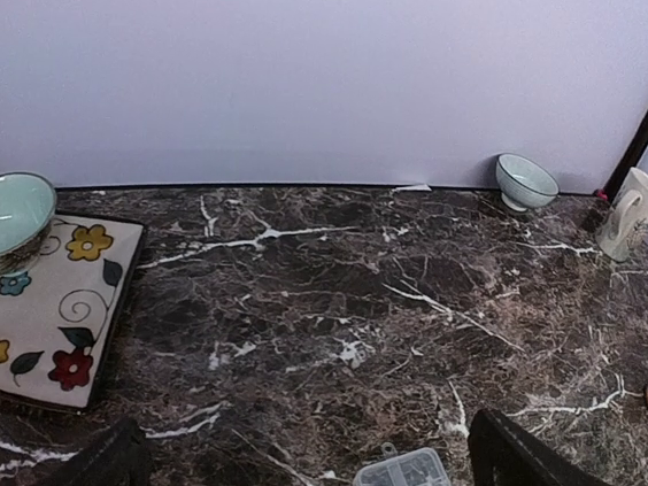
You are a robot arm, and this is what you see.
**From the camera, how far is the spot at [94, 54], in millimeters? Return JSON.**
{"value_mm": 344}

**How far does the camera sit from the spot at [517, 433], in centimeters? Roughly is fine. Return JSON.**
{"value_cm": 8}

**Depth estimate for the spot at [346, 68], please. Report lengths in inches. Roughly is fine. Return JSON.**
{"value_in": 17}

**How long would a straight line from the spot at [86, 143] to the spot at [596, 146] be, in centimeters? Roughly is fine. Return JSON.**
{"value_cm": 89}

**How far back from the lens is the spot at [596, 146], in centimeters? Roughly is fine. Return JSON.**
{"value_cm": 66}

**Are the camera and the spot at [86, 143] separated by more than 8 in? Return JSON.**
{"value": true}

